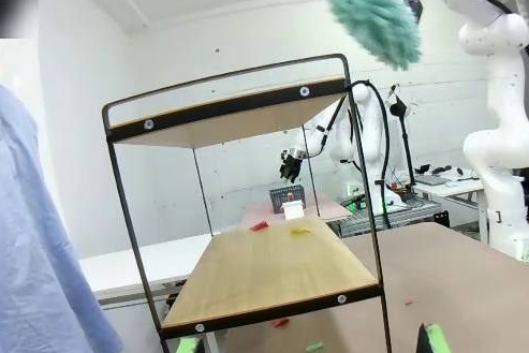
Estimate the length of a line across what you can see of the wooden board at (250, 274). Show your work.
True span ~ 19.3 cm
Endpoints: (182, 289), (353, 254)
Apparent span = sqrt((353 - 182)**2 + (289 - 254)**2) = 175 px
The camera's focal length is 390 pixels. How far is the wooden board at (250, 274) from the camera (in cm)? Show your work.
Distance from the camera = focal length * true span / apparent span = 390 * 19.3 / 175 = 43.0 cm
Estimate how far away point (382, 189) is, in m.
2.048
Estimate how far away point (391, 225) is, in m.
2.059
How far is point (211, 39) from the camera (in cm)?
349.1
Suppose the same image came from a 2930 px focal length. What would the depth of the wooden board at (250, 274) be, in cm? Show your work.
Distance from the camera = focal length * true span / apparent span = 2930 * 19.3 / 175 = 323.1 cm
